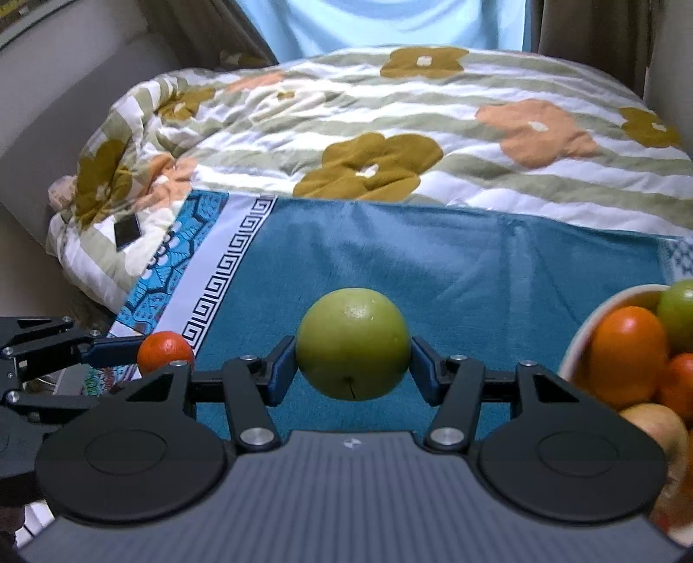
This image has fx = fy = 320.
Pick the nearer of the spot at pixel <340, 69> and the spot at pixel <240, 27>.
the spot at pixel <340, 69>
Say which is nearer to the lens: the spot at pixel <535, 140> or the spot at pixel <377, 270>.
the spot at pixel <377, 270>
Along the viewing direction, how far away is the spot at pixel <370, 132>? Use cm.
~68.1 centimetres
The spot at pixel <109, 292> is how far from the camera? Use cm.
~60.7 centimetres
Checking: how far is the spot at pixel <264, 264> from my camera right now? Use cm.
~27.8 centimetres
From the spot at pixel <109, 292>, how far is the spot at pixel <377, 270>? Use cm.
~69.2 centimetres
What's the as-the-crow-flies distance from the spot at pixel <535, 140> to the spot at pixel <340, 69>? Use cm.
~68.6 centimetres
